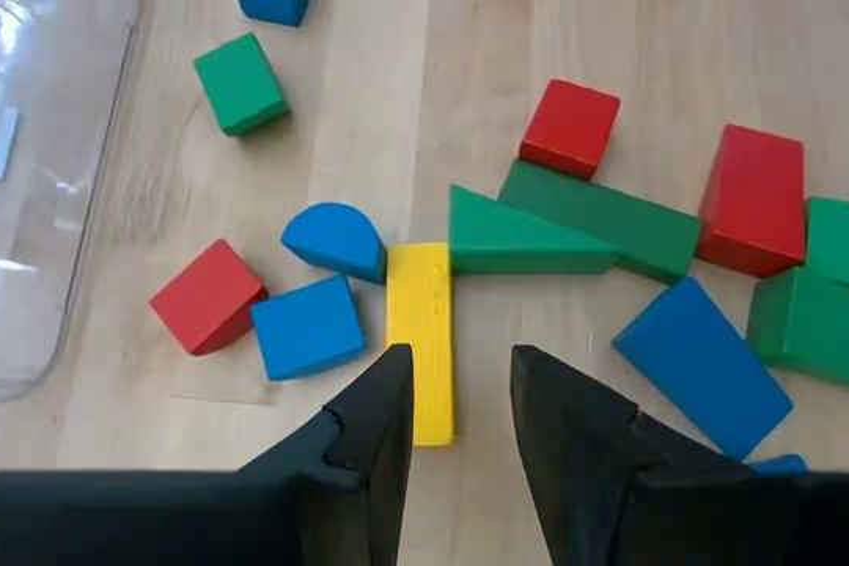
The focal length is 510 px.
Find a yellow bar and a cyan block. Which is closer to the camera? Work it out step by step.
Yellow bar: at (417, 260), depth ≈ 19.2 cm
Cyan block: at (683, 345), depth ≈ 17.2 cm
Comparison: 17.2 < 19.2
Closer to the camera: cyan block
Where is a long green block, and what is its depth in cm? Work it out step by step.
Pixel: (651, 230)
Edge pixels: (502, 190), (691, 253)
Apparent size = √((691 − 502)² + (253 − 190)²) = 199 px
True size ≈ 7.2 cm
Distance from the camera = focal length × true size / apparent size = 510 × 7.2 / 199 = 18.5 cm
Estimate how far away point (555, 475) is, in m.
0.081
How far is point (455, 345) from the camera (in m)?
0.200
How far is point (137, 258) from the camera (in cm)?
22.6
